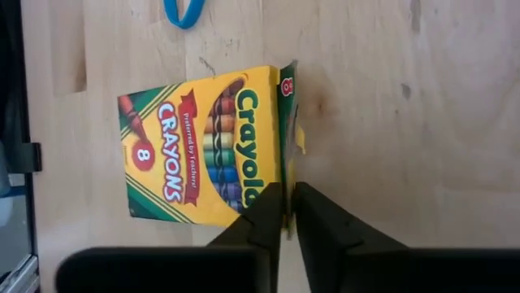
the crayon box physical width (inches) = 2.6
